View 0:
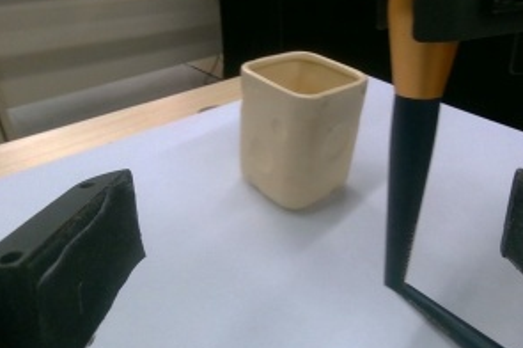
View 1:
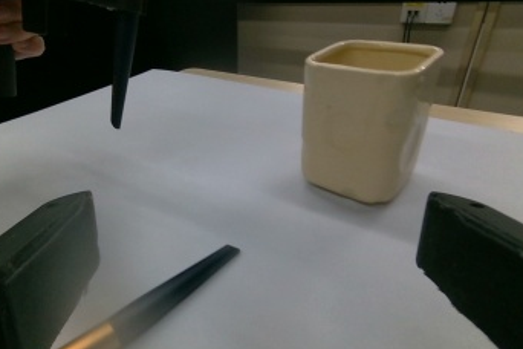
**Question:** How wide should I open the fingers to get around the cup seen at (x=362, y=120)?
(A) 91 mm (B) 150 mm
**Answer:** A

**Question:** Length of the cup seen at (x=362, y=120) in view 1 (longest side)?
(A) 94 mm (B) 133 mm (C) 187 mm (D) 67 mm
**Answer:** B

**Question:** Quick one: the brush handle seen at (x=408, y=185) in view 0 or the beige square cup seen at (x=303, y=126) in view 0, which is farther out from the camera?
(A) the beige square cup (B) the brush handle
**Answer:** A

